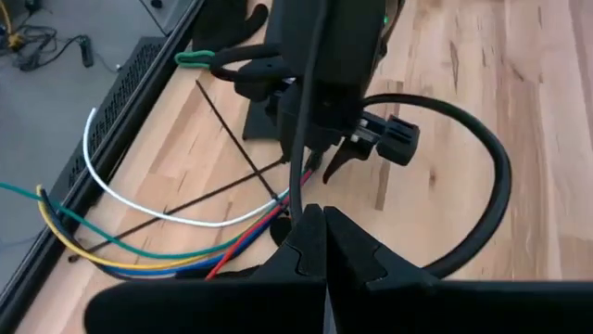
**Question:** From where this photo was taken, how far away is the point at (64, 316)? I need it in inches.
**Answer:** From the lens, the point at (64, 316) is about 12.9 inches away.

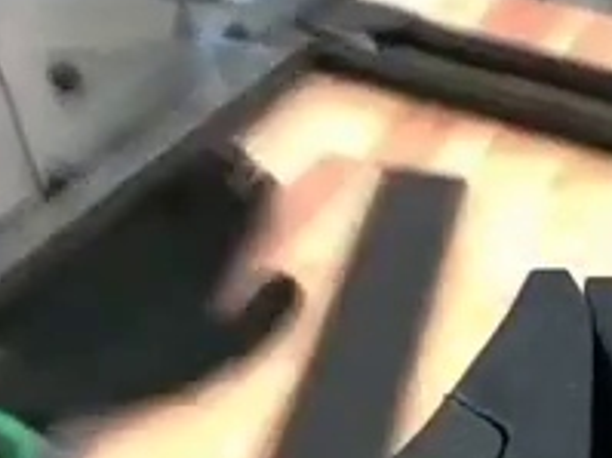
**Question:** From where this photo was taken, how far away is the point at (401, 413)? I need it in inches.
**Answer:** From the lens, the point at (401, 413) is about 17.8 inches away.

